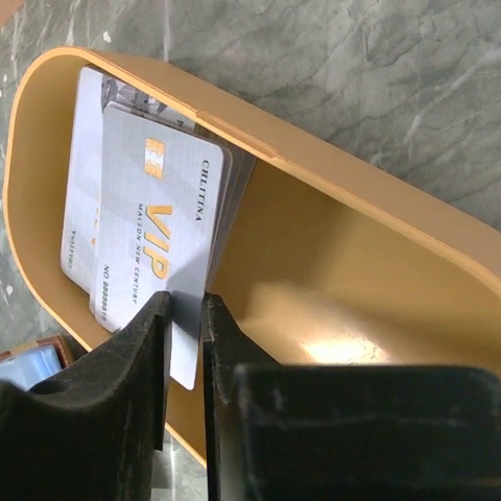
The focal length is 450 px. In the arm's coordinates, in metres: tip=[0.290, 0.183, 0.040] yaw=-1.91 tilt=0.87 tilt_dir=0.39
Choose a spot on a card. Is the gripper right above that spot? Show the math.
Card: pixel (163, 164)
Spot straight below the gripper: (239, 282)
Error right in the image ≈ -0.008 m
Error up in the image ≈ 0.046 m
Image right, in the arm's axes = (cos(yaw), sin(yaw)) = (cos(-1.91), sin(-1.91)) = (-0.333, -0.943)
Image up, in the arm's axes = (-sin(yaw), cos(yaw)) = (0.943, -0.333)
Move = error right × image right + error up × image up = -0.008 × (-0.333, -0.943) + 0.046 × (0.943, -0.333) = (0.046, -0.008) m
New position = tip + move = (0.290, 0.183) + (0.046, -0.008) = (0.336, 0.175) m
Length of the move = √(0.046² + (-0.008)²) = 0.047 m
Lined up (within 0.02 m)? 0.047 ≥ 0.02, so no
